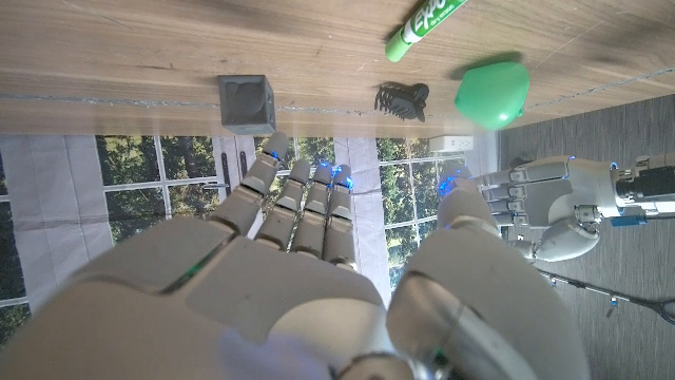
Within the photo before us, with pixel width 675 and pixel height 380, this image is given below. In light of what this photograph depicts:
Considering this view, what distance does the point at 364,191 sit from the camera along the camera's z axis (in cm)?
75.3

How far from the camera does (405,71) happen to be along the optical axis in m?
0.287

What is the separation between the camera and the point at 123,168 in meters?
0.540

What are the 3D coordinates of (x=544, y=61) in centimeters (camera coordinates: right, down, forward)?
(24.4, -15.1, 28.3)

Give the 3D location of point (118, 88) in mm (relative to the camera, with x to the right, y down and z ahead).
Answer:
(-270, -123, 286)

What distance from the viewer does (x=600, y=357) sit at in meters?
1.459

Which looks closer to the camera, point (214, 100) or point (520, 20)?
point (520, 20)

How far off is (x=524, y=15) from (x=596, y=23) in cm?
8.0

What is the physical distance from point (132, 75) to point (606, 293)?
7.216 feet

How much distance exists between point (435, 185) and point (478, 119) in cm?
59.0

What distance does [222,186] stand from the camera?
61.1cm

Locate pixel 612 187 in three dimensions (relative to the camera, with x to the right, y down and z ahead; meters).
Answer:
(0.310, -0.012, 0.270)

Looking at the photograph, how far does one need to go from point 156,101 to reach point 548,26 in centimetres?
47.1

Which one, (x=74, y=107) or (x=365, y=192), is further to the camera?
(x=365, y=192)

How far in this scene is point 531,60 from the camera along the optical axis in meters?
0.278

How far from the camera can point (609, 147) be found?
1.363m

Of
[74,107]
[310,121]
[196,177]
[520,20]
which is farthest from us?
[196,177]

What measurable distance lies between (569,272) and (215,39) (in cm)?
216.2

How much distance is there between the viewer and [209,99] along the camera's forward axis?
343 mm

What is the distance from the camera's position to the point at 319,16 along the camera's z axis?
0.594 feet

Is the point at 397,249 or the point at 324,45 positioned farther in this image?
the point at 397,249

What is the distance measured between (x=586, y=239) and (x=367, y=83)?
32.0 cm

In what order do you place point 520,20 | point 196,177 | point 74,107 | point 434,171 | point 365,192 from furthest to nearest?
point 434,171 → point 365,192 → point 196,177 → point 74,107 → point 520,20
